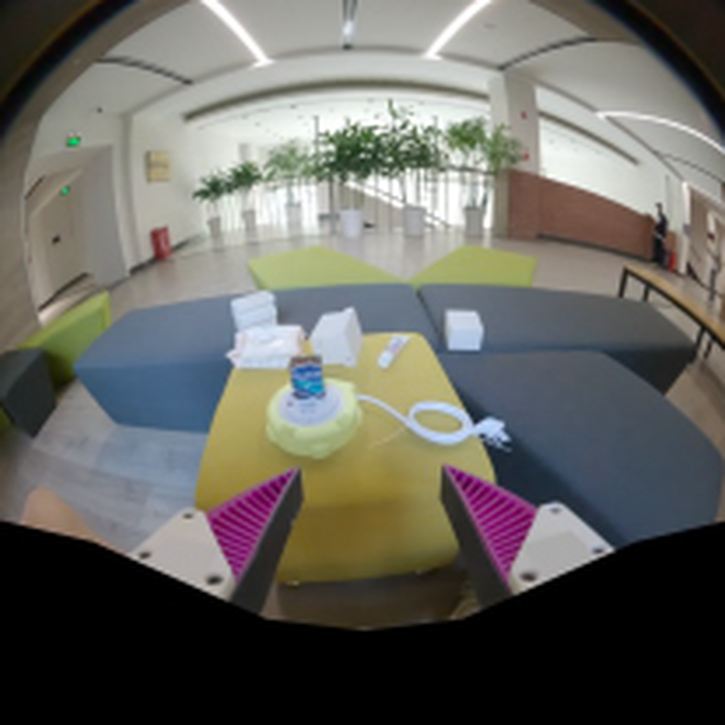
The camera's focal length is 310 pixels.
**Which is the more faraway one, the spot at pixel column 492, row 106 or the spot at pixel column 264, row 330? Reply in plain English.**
The more distant is the spot at pixel column 492, row 106.

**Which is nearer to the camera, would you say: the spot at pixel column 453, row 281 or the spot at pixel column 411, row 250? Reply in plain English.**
The spot at pixel column 453, row 281 is closest.

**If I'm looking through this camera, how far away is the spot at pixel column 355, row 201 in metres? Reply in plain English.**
Estimated at 4.74 m.

